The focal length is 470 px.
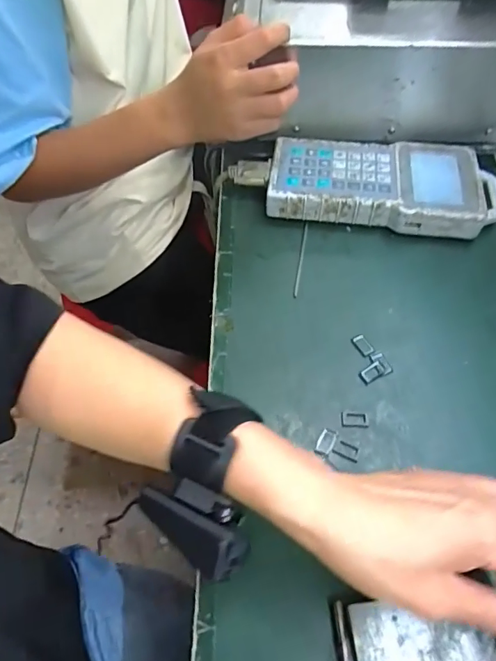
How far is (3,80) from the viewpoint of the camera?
1.530 feet

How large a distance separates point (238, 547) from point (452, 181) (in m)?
0.387

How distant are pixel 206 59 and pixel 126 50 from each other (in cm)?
21.4

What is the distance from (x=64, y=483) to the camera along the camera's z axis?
1043 mm

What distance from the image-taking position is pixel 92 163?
0.520 m

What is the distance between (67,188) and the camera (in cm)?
55.6

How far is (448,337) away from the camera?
0.402m

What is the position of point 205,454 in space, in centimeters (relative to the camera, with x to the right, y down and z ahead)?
(-2.3, 6.6, 24.7)

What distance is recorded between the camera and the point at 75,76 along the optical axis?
20.75 inches

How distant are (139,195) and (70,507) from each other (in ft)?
2.385

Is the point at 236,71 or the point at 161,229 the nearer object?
the point at 236,71

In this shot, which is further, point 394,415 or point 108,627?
point 108,627

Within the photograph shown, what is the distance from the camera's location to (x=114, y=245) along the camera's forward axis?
64.2 cm

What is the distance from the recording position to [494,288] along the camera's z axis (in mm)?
421

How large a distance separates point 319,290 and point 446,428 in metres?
0.159

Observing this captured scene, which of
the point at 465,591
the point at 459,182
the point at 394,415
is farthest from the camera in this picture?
the point at 459,182

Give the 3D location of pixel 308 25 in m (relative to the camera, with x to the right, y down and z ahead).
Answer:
(0.058, -0.289, 0.452)

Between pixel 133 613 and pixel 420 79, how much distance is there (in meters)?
0.567

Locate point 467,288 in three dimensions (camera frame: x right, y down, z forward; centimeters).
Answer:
(20.2, -3.8, 42.5)

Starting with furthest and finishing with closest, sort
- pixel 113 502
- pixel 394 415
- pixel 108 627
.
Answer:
pixel 113 502 → pixel 108 627 → pixel 394 415

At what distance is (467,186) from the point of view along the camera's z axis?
0.446 meters

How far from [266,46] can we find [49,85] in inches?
9.55

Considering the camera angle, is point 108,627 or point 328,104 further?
point 328,104
